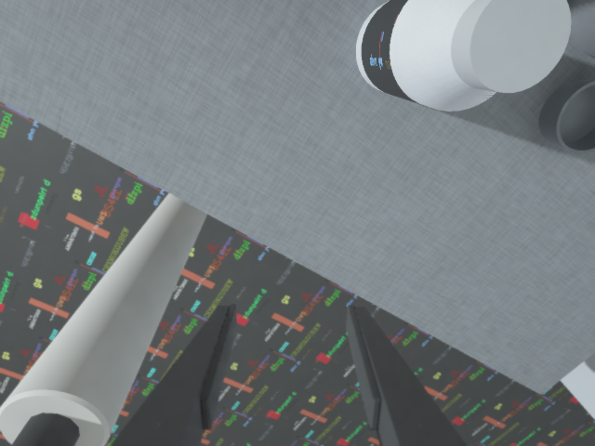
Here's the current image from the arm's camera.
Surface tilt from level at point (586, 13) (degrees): 81
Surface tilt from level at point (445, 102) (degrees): 62
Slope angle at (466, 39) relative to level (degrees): 90
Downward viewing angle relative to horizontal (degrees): 65
